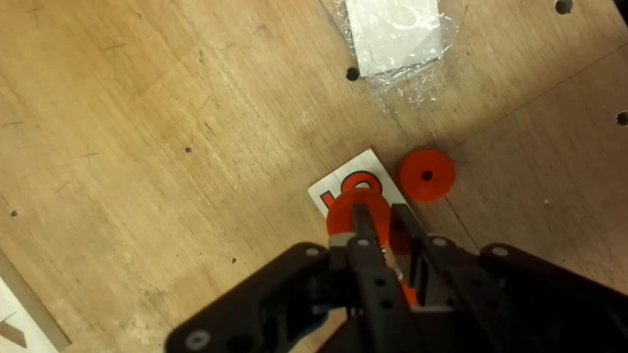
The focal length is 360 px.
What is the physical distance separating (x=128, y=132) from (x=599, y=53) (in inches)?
12.80

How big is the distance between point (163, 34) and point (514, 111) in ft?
0.809

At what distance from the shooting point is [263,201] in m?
0.271

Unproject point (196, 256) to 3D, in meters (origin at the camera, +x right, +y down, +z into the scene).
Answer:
(-0.096, 0.062, 0.287)

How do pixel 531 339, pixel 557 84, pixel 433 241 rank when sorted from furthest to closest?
pixel 557 84 → pixel 433 241 → pixel 531 339

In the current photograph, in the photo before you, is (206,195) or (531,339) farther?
(206,195)

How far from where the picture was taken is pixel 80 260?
303 mm

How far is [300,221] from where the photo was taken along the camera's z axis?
0.270 m

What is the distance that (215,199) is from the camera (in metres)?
0.276

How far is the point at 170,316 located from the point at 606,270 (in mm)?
329

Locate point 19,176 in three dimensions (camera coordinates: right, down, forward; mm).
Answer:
(-243, -2, 295)

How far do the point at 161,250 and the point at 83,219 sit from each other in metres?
0.071

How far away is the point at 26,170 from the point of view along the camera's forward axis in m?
0.293

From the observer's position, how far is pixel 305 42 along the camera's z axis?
245mm

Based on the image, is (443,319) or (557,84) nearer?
(443,319)

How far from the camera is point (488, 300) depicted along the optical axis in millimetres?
90

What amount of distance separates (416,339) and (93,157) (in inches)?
11.42

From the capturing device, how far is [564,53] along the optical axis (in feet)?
0.737

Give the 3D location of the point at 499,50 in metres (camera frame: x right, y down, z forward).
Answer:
(0.117, -0.082, 0.230)

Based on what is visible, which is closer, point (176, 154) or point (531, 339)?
point (531, 339)

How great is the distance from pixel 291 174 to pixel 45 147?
200 mm

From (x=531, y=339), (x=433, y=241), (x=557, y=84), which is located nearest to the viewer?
(x=531, y=339)

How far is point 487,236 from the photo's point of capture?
0.830ft
